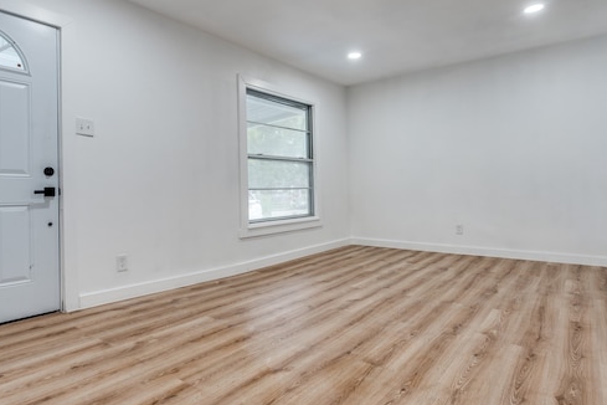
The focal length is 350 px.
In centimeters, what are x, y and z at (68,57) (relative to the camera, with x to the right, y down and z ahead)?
(-175, -108, 261)

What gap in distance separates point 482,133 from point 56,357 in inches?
190

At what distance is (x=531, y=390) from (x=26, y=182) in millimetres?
3203

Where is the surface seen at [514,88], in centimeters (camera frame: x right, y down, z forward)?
(259, -140, 433)

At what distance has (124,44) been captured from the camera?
2.95 metres

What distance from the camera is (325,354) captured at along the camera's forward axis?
192 cm

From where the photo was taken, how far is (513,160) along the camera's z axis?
4.37m

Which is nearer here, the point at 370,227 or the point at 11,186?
the point at 11,186

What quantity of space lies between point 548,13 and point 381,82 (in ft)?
7.68

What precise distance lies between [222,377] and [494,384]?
49.0 inches

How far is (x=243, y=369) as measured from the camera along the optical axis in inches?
69.8

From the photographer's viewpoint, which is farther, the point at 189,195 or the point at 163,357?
the point at 189,195

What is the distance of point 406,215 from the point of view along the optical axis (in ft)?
17.1

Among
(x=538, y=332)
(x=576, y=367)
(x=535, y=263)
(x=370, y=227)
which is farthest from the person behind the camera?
(x=370, y=227)

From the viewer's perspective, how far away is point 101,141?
9.10 feet

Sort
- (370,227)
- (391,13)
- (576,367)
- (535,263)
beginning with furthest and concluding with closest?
(370,227) → (535,263) → (391,13) → (576,367)

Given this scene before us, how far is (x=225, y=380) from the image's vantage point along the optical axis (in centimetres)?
167

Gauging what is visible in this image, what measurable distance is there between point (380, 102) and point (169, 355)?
4.61m

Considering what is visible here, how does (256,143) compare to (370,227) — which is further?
(370,227)

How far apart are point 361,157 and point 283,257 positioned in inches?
86.2

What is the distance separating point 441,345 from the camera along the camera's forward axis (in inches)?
79.0

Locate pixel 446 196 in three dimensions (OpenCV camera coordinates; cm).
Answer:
(195, -8, 486)

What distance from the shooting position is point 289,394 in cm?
155
